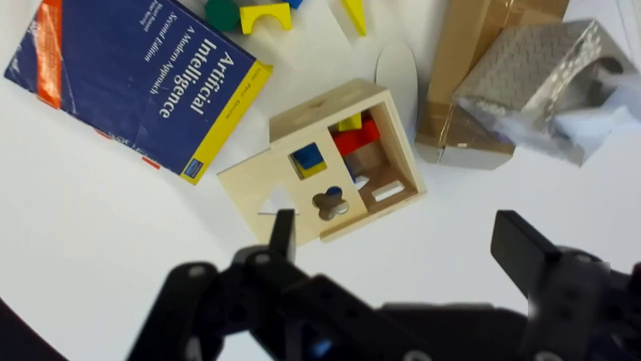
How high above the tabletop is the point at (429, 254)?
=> Approx. 0.0 cm.
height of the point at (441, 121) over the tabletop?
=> Approx. 4.6 cm.
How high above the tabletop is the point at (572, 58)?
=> Approx. 17.3 cm.
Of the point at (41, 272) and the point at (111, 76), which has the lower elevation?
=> The point at (41, 272).
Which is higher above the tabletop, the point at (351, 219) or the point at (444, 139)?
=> The point at (351, 219).
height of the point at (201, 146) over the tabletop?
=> Approx. 3.9 cm.
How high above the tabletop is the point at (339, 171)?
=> Approx. 12.3 cm.
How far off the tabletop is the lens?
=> Approx. 52.1 cm.
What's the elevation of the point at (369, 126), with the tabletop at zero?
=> Approx. 4.0 cm.
